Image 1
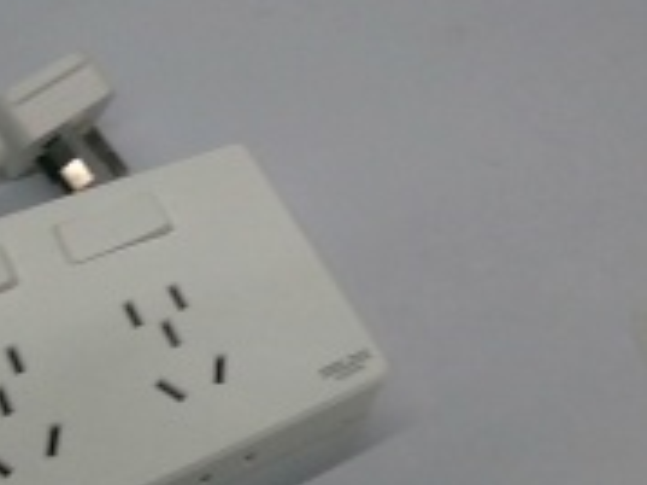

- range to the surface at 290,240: 21.8 centimetres
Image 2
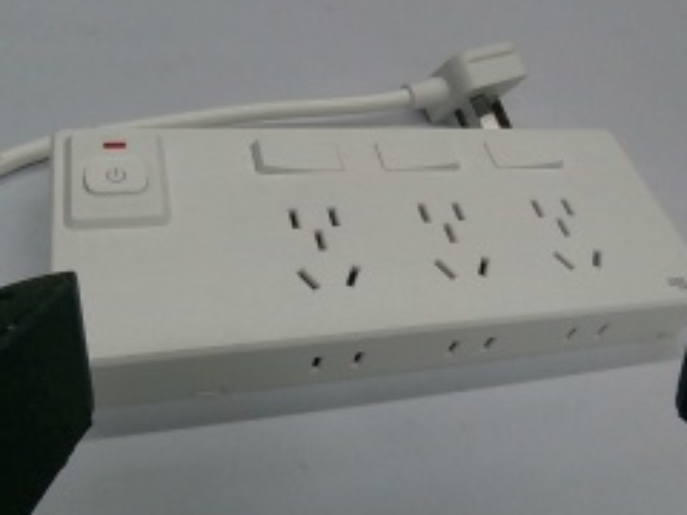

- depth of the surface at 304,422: 17.8 centimetres
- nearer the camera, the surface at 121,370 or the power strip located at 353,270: the surface at 121,370
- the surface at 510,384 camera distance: 20.0 centimetres
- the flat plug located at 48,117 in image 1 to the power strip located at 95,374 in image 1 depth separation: 3.3 centimetres
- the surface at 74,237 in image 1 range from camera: 20.4 centimetres
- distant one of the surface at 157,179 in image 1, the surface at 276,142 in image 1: the surface at 276,142 in image 1
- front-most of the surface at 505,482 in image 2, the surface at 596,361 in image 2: the surface at 505,482 in image 2
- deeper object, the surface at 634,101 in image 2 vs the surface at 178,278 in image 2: the surface at 634,101 in image 2
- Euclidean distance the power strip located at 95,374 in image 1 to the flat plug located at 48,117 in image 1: 7.7 centimetres
